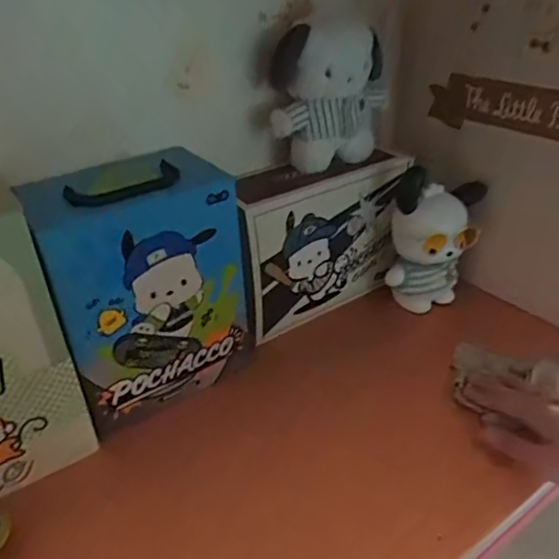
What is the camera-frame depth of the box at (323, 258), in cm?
69.3
